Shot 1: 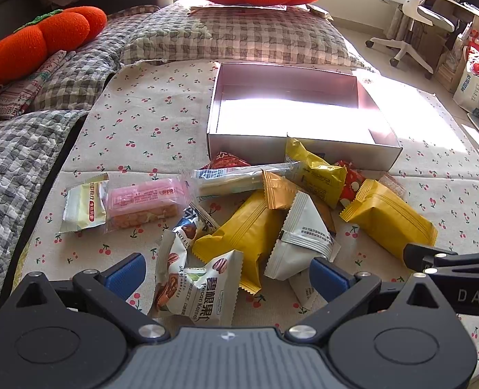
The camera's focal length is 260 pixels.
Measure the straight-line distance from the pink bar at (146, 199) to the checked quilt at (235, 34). I get 417 mm.
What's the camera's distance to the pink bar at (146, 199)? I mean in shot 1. The pink bar at (146, 199) sits about 252 mm away.
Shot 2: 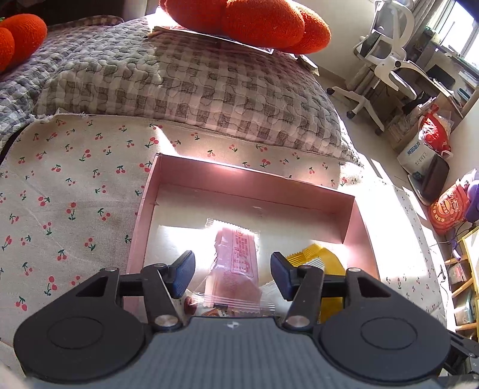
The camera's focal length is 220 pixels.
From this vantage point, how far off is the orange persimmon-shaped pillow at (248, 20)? About 254 mm from the camera.
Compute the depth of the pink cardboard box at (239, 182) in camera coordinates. Maybe 243 mm.
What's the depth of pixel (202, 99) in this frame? Maybe 281 mm.
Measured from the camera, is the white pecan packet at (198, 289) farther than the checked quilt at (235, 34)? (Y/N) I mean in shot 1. N.
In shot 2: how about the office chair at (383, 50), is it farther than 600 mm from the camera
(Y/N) Y.
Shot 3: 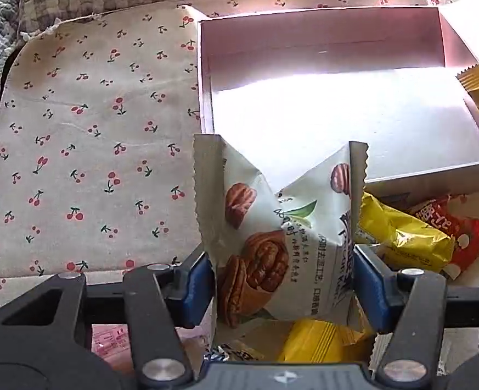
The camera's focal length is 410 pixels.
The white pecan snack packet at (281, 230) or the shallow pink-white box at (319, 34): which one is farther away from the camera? The shallow pink-white box, it's more distant.
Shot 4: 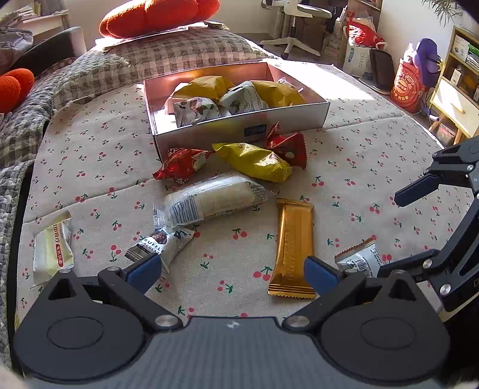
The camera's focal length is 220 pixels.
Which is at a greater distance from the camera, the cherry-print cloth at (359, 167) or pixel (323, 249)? The cherry-print cloth at (359, 167) is farther.
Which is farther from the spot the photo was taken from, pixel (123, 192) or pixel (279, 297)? Pixel (123, 192) is further away.
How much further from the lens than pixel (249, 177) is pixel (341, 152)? Around 55 mm deeper.
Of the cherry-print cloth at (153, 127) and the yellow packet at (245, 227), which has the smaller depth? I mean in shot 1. The yellow packet is in front.
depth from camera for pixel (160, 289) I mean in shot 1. It's 192 mm away.
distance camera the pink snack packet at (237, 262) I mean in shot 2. Depth: 149 mm.
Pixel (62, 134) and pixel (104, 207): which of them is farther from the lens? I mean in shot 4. That would be pixel (62, 134).
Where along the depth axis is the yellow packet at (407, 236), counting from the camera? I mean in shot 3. Its depth is about 234 mm.
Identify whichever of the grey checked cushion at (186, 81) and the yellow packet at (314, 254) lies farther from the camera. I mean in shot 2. Farther: the grey checked cushion
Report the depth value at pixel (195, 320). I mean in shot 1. Roughly 174 mm.
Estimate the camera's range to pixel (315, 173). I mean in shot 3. Approximately 133 mm.
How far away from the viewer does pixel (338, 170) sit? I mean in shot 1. 239 mm from the camera.
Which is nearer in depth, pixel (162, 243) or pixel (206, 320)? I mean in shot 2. Should be pixel (206, 320).
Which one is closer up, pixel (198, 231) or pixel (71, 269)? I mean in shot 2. Pixel (71, 269).
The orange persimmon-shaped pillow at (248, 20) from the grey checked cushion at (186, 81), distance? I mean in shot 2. Just about 141 mm.
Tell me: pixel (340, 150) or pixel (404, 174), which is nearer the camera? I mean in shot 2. Pixel (340, 150) is the nearer one.
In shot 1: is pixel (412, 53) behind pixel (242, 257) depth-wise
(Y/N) Y.
